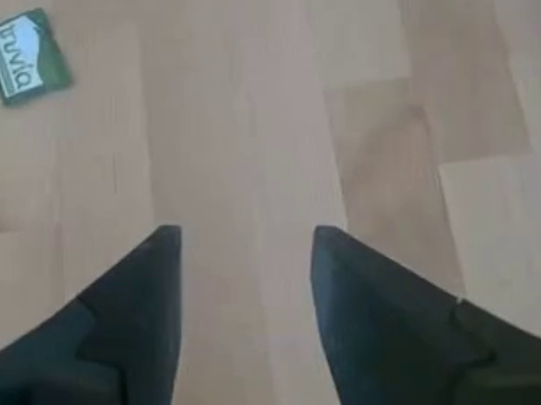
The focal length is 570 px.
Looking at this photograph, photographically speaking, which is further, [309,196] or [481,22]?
[481,22]

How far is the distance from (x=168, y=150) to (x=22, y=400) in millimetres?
259

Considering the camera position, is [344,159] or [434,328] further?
[344,159]

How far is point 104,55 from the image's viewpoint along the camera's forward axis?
11.76 inches

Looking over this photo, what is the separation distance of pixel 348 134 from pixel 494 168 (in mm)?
71

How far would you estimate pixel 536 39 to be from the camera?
31.2 centimetres

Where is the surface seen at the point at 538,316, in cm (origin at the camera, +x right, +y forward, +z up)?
(11.8, 27.8, -5.0)

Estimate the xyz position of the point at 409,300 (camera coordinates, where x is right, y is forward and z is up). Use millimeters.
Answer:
(18, 79, -13)

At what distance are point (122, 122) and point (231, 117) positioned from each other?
57 millimetres

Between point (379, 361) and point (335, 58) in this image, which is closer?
point (379, 361)

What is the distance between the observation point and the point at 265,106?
0.971 feet

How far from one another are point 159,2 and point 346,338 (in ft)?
0.866

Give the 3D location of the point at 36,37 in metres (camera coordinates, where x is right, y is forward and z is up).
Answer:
(-0.129, 0.297, 0.091)

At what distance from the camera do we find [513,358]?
6.6 cm

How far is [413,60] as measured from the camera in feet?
1.006

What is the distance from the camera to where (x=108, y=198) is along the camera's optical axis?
280 mm

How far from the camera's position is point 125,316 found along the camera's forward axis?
0.069m

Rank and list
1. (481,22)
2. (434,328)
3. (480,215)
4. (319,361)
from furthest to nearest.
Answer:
1. (481,22)
2. (480,215)
3. (319,361)
4. (434,328)

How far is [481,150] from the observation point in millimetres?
296

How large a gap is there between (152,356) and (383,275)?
35 millimetres

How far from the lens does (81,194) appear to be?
0.918 feet

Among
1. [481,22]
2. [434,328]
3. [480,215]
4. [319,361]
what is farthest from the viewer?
[481,22]

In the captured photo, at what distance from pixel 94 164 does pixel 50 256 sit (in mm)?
51
